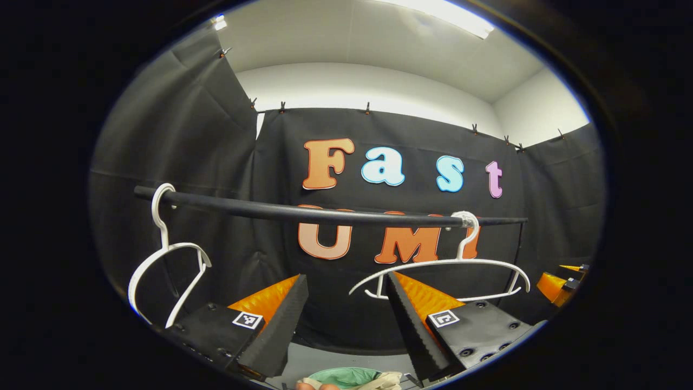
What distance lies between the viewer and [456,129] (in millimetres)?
960

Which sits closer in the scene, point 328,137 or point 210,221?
point 210,221

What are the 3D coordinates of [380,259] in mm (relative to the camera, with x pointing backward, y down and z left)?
(-858, 371, -177)

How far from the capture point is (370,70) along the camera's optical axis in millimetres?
1213

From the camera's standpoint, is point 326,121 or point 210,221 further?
point 326,121

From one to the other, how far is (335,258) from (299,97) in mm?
1262

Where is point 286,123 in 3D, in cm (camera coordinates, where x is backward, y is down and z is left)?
(-99.7, -56.3, 39.8)

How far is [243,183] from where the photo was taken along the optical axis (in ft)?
2.774

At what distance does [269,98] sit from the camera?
3.387 feet

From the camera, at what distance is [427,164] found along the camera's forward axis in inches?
36.47

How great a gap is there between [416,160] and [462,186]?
34.6cm

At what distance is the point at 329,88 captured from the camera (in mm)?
1070

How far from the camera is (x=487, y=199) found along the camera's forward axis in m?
0.865

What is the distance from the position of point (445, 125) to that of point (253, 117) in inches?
51.43

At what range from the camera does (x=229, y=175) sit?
0.713 m

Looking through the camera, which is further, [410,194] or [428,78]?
[428,78]

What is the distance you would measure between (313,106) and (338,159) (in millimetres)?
517

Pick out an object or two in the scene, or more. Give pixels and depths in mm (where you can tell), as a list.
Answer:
- black rail [325, 214]: 173 mm
- clothes [352, 379]
